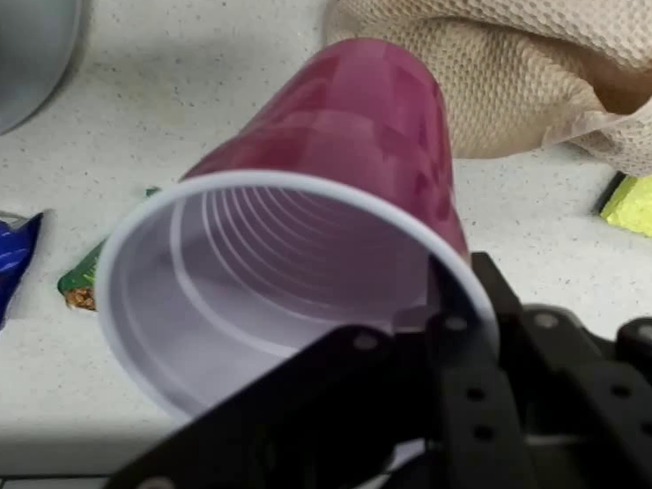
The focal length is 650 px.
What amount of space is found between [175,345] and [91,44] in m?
0.277

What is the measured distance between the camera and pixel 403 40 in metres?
0.355

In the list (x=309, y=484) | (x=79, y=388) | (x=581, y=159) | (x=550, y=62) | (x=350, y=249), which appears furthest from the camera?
(x=79, y=388)

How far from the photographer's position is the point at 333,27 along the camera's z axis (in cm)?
36.3

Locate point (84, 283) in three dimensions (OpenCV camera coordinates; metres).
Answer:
(-0.167, 0.027, 0.452)

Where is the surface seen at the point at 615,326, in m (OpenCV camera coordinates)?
(0.223, 0.063, 0.492)

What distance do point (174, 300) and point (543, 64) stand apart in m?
0.238

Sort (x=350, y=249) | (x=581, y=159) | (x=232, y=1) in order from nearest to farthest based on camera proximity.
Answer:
(x=350, y=249)
(x=232, y=1)
(x=581, y=159)

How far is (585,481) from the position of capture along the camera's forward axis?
0.088 m

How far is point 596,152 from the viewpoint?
1.154 ft

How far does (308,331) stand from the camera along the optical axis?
0.189 m

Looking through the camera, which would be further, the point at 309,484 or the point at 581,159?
the point at 581,159

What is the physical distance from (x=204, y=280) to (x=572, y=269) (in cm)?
35.6

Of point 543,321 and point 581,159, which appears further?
point 581,159

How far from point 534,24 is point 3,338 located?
457mm

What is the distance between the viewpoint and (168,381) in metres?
0.157

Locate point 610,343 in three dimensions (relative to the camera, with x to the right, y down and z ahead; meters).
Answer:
(0.056, 0.020, 0.127)

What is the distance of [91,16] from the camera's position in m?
0.367

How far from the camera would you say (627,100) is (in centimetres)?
31.4

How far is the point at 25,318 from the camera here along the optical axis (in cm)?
51.2

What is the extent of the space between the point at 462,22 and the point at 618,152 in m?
0.106

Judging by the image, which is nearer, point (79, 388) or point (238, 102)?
point (238, 102)

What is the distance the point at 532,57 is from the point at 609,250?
0.189 m
